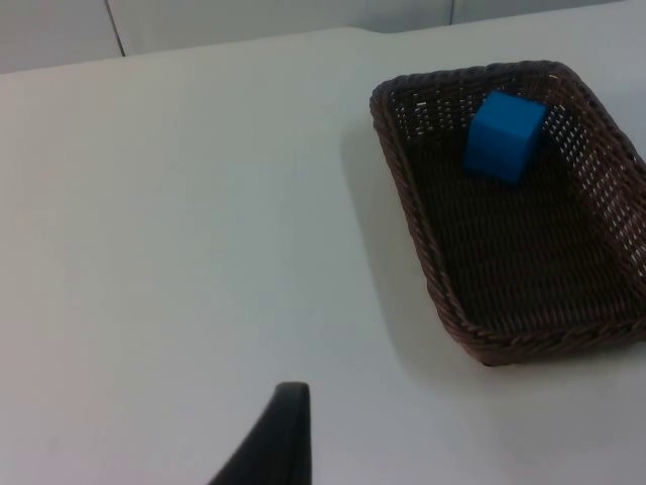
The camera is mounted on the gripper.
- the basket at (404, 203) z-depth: 47cm
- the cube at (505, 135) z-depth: 51cm
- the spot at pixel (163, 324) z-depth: 48cm
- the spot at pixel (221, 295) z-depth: 49cm
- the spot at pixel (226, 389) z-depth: 44cm
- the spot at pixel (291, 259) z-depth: 52cm
